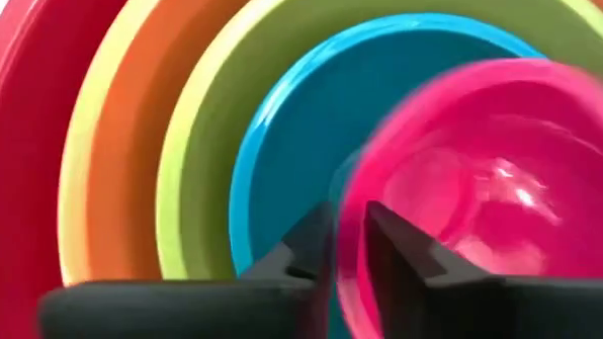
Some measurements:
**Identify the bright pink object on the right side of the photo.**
It is a bowl.

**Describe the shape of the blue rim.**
The blue rim is round and curved.

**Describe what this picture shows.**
Colorful bowls in red, orange, green, blue and pink are nested together, with dark gripper fingers at the rim of the pink one.

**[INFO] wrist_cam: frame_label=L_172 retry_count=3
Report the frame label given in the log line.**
L_172

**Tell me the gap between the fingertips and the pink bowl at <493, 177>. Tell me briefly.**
The Euclidean distance from the gripper fingertips to the pink bowl at <493, 177> is 6.1 cm.

